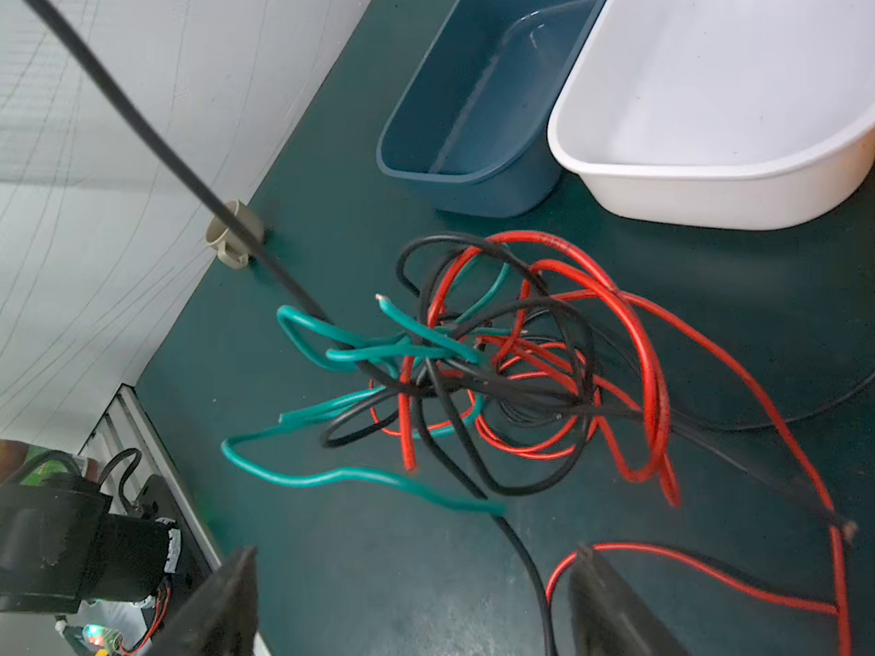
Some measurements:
Operator: Direction check: does moving the white tub located at 740,77 to the blue tub located at 460,143 mean going left or right in the image?
Robot: left
Operator: Benchmarked against the blue tub located at 460,143, is the white tub located at 740,77 farther or closer from the viewer's standpoint?
Robot: closer
Operator: To steer the gripper away from the blue tub located at 460,143, which vertical direction in the image is correct?
Robot: down
Operator: Considering only vertical motion in the image, which direction moves the gripper away from the white tub located at 740,77?
Robot: down
